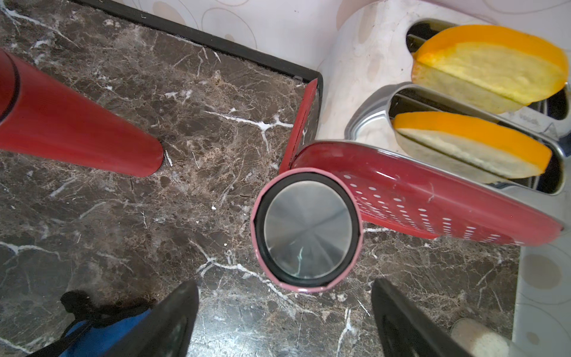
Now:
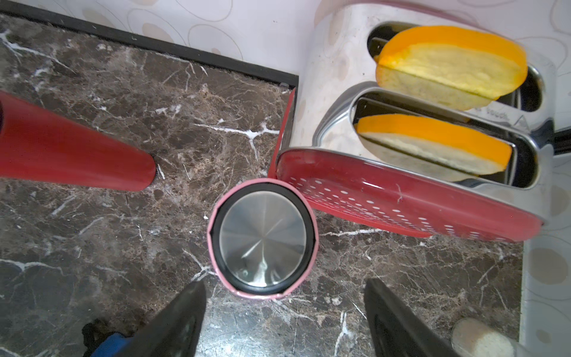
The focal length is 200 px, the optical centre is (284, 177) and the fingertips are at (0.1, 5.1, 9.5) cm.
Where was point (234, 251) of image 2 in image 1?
[279, 240]
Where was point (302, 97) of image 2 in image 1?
[332, 89]
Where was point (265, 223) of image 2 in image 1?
[312, 213]
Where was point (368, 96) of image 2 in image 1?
[403, 93]
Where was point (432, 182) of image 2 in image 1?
[466, 183]
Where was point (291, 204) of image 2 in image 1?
[338, 196]
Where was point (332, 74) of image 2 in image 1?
[368, 67]
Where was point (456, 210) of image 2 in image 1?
[483, 212]
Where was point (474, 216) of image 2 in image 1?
[500, 219]
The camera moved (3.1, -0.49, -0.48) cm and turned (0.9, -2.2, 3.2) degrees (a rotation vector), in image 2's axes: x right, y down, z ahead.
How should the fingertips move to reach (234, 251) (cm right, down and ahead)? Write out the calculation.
Same point in image 1: (279, 240)
Lens distortion: small
Corrected for the turn = (279, 240) rotated by (-0.9, 2.2, -3.2) degrees = (290, 243)
Parallax in x = 290 - 234 = 56 px
Pixels from centre = 290 - 284 = 6 px
Depth = (focal length * move right - pixels from centre * move ahead) / parallax = (200 * 3.1 - 6 * (-0.48)) / 56 = (620 - (-2.88)) / 56 = 622.88 / 56 = 11.1 cm
Right of the camera ≈ -2.8 cm
Down from the camera ≈ 3.8 cm
From the fingertips = (right, down, depth) - fingertips = (-2.8, 3.8, 11.1) - (0.1, 5.1, 9.5) = (-2.9, -1.3, 1.6) cm
Between the fingers? no
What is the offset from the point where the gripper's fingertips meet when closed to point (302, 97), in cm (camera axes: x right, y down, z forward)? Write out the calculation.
Same point in image 1: (332, 89)
Lens distortion: small
Corrected for the turn = (332, 89) rotated by (-0.9, 2.2, -3.2) degrees = (335, 89)
Parallax in x = 335 - 302 = 33 px
Pixels from centre = 335 - 284 = 51 px
Depth = (focal length * move right - pixels from centre * move ahead) / parallax = (200 * 3.1 - 51 * (-0.48)) / 33 = (620 - (-24.48)) / 33 = 644.48 / 33 = 19.5 cm
Right of the camera ≈ 1.8 cm
Down from the camera ≈ -7.3 cm
From the fingertips = (right, down, depth) - fingertips = (1.8, -7.3, 19.5) - (0.1, 5.1, 9.5) = (1.7, -12.4, 10.0) cm
Between the fingers? no
